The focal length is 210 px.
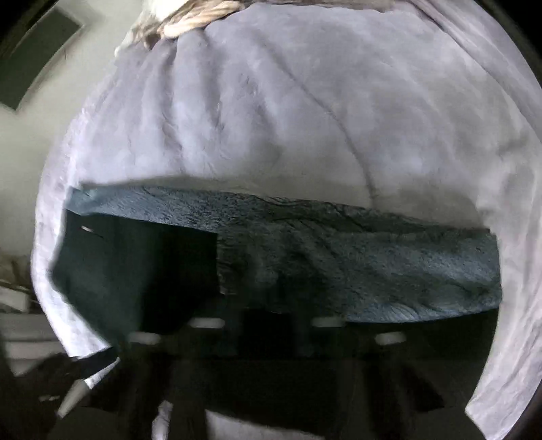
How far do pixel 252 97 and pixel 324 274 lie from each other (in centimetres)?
18.8

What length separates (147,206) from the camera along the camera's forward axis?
0.195 metres

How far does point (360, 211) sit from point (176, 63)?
0.371 meters

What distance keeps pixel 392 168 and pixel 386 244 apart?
6.4 cm

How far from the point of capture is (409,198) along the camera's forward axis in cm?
13.4

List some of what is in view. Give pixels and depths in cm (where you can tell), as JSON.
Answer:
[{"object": "patterned band", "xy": [372, 267]}, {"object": "dark pants", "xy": [142, 277], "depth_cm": 18.3}]

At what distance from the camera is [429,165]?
0.133 metres

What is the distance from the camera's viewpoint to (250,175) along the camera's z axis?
0.580ft

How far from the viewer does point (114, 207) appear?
216 mm

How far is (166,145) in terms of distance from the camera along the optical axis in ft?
0.702

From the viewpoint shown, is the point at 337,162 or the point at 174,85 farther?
the point at 174,85

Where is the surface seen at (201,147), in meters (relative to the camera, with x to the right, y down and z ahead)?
(-0.068, -0.087, 0.199)

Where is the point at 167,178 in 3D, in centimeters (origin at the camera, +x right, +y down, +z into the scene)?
(-10.8, -5.6, 20.5)

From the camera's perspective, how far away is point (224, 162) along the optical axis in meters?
0.188

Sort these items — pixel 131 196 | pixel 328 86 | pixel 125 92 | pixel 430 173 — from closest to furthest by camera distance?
pixel 430 173, pixel 328 86, pixel 131 196, pixel 125 92

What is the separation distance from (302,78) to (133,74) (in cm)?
42.5

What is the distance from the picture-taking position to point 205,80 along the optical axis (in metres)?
0.216
